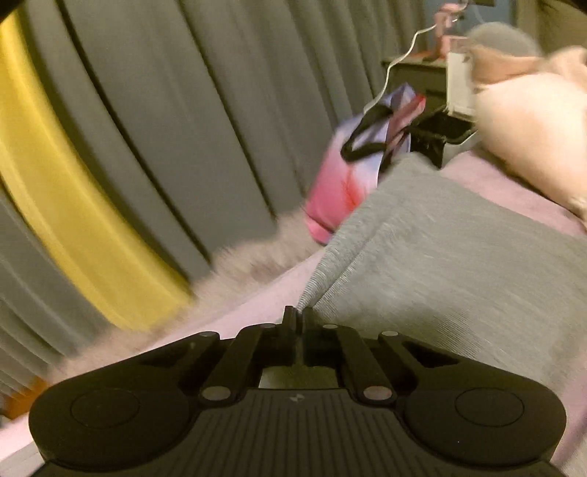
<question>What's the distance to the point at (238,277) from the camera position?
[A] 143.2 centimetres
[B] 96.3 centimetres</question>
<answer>B</answer>
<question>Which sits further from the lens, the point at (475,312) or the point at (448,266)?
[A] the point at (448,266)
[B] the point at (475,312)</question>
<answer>A</answer>
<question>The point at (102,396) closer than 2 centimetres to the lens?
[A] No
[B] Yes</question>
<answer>A</answer>
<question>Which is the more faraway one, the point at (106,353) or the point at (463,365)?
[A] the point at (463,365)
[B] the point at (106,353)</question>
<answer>B</answer>
